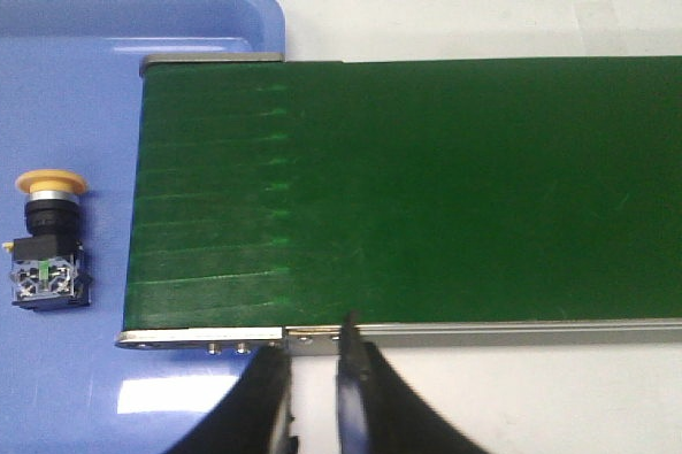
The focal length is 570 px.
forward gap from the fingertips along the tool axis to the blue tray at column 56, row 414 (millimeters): 167
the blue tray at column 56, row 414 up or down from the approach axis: down
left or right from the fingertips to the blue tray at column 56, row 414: left
